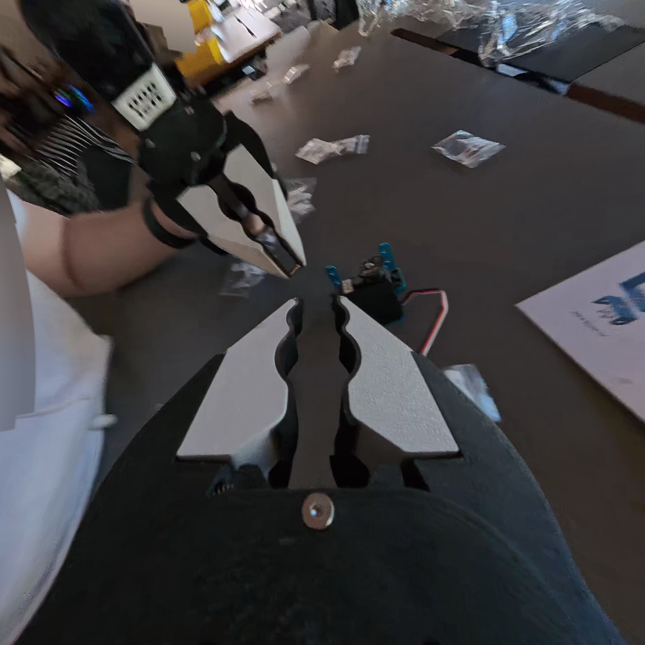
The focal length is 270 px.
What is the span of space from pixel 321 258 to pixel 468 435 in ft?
0.79

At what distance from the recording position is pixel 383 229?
0.904 ft

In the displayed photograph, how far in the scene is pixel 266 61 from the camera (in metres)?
1.34

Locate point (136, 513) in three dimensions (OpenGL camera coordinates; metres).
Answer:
(-0.036, -0.038, -0.053)

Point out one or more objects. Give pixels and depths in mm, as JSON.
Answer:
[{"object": "servo", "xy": [375, 296], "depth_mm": 195}, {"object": "sheet", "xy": [593, 342], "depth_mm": 170}]

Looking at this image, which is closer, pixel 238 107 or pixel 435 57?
pixel 435 57

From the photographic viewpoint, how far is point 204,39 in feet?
6.08

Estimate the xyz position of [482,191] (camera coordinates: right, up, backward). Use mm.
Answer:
(152, 124, -257)

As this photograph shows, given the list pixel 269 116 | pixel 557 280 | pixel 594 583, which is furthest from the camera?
pixel 269 116

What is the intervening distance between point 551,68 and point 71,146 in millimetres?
2068

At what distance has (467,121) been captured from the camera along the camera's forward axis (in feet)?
1.02

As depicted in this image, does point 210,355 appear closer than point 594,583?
No

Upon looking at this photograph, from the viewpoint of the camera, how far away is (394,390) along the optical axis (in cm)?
8.0

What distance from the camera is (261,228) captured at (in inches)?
10.25

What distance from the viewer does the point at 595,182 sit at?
0.733 feet

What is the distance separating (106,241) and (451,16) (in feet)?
2.00

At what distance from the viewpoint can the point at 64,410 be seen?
249mm

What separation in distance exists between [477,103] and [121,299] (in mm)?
516
